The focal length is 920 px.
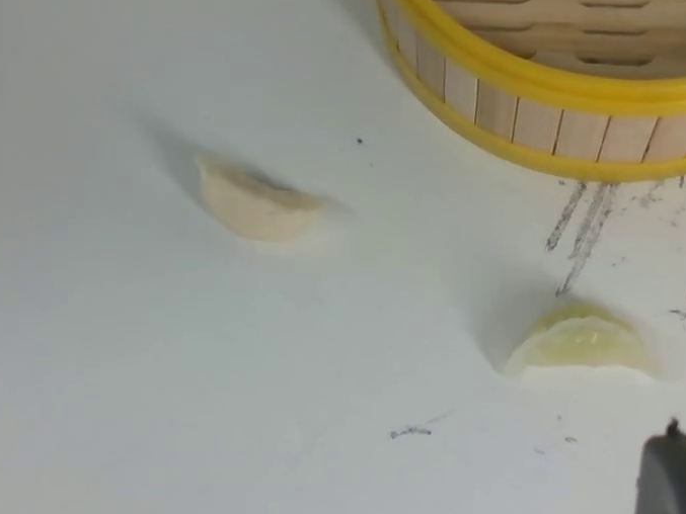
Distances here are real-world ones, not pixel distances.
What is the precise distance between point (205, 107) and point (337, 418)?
174mm

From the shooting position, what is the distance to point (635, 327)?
0.39 meters

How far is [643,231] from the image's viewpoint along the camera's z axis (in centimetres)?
40.4

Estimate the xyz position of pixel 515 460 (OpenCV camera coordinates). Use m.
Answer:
(0.069, 0.082, 0.368)

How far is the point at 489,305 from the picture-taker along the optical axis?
39.7 cm

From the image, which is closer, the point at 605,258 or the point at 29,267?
the point at 605,258

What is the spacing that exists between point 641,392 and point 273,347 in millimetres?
156

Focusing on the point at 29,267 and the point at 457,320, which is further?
the point at 29,267

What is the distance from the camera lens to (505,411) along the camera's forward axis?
37.7 cm

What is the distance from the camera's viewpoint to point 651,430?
1.204 feet

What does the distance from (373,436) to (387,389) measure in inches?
0.83

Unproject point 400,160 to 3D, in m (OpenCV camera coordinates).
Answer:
(0.027, -0.045, 0.433)

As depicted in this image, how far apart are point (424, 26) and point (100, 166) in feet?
0.56

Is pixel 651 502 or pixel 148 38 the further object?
pixel 148 38

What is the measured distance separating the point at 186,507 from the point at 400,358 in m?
0.11

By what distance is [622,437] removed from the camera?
367 mm

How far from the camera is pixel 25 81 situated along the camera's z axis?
47.9 centimetres

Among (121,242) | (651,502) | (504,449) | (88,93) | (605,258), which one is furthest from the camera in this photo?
(88,93)

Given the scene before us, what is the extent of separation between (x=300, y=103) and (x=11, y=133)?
0.481 ft

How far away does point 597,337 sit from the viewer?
1.184 ft

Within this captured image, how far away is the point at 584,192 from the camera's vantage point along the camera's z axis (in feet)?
1.36

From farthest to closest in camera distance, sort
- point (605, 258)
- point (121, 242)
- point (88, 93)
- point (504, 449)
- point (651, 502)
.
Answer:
1. point (88, 93)
2. point (121, 242)
3. point (605, 258)
4. point (504, 449)
5. point (651, 502)

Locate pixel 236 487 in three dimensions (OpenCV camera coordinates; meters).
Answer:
(-0.044, 0.095, 0.377)
